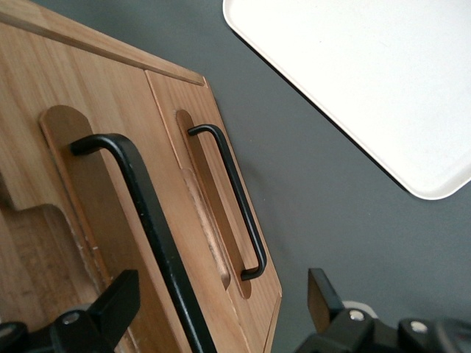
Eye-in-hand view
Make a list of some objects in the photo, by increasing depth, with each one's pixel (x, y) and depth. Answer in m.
wooden cabinet: [66, 231]; 0.134 m
white tray: [395, 76]; 0.344 m

